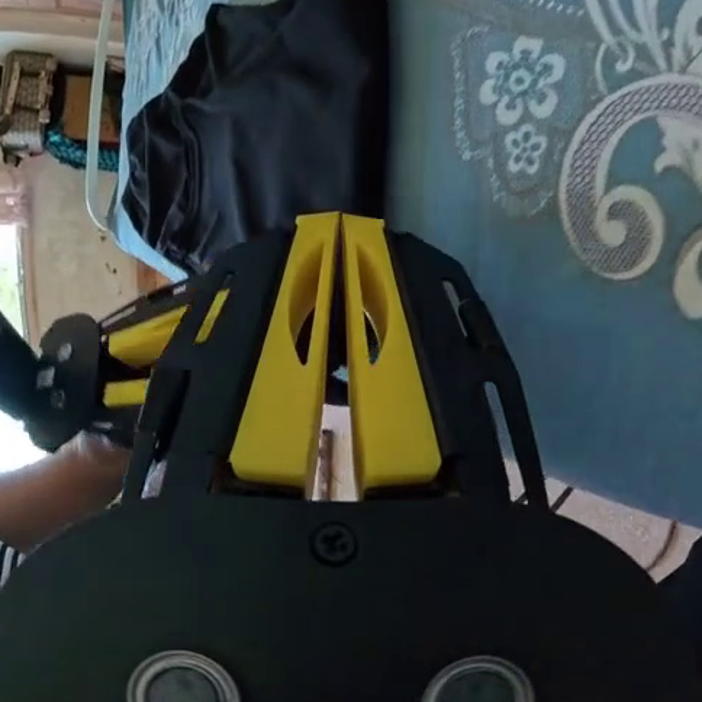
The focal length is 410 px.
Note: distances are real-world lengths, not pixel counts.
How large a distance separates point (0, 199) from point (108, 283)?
4.470ft

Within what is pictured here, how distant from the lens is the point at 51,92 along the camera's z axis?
198.5 cm

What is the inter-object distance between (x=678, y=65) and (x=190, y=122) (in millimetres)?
576

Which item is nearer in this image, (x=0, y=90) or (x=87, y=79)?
(x=0, y=90)

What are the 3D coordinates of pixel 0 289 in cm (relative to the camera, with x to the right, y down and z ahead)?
(-344.9, -35.1, 312.2)

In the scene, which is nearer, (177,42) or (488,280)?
(488,280)

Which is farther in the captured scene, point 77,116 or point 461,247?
point 77,116

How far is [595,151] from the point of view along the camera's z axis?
15.5 cm

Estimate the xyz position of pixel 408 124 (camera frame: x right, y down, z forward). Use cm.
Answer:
(4.0, -14.7, 23.7)

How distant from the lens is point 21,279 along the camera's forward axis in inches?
123.11

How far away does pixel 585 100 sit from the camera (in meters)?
0.150

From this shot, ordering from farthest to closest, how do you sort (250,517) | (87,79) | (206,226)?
(87,79)
(206,226)
(250,517)

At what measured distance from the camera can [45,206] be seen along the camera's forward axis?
9.838ft

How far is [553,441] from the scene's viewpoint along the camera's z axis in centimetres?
20.8

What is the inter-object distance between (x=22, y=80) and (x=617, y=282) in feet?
11.141

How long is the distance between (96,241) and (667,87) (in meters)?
4.327

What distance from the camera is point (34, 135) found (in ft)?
6.844

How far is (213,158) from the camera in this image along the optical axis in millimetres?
475

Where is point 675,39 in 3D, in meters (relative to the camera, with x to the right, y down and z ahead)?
(0.148, -0.120, 0.107)

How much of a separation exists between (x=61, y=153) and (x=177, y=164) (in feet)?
10.257

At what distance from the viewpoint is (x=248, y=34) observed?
1.178 feet

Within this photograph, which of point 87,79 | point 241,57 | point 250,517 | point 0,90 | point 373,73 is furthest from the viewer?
point 87,79

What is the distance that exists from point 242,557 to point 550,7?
0.249 metres
